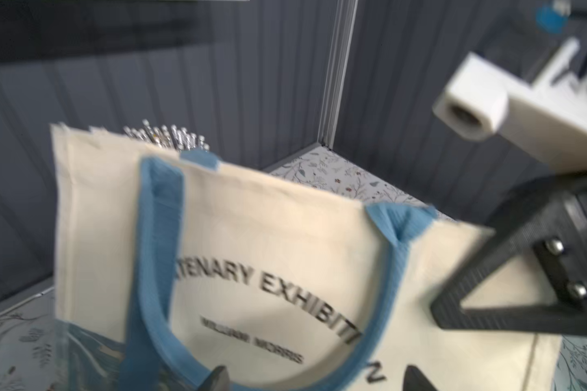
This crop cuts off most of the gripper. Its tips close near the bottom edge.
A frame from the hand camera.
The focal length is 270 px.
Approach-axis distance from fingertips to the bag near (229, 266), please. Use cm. 7.2
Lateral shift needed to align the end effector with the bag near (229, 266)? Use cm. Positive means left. 5.1
